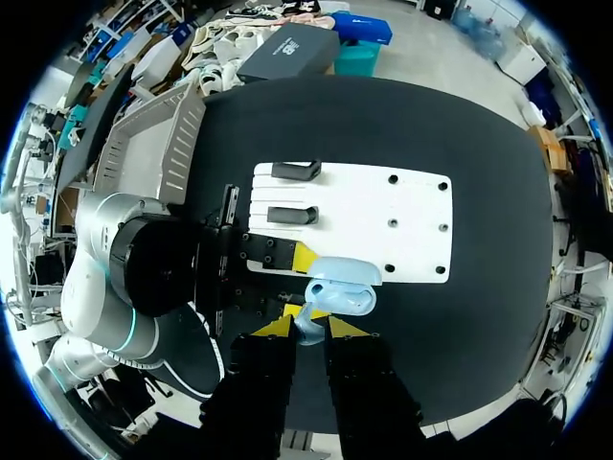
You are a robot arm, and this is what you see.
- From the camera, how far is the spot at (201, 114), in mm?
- 302 millimeters
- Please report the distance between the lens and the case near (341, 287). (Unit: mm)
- 129 millimeters
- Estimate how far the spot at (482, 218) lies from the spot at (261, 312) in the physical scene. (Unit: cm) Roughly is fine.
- 35 centimeters
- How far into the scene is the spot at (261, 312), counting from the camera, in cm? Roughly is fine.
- 15 centimeters
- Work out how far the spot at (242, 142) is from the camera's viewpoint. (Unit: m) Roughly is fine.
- 0.30 meters
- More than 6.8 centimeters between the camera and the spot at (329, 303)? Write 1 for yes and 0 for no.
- 1
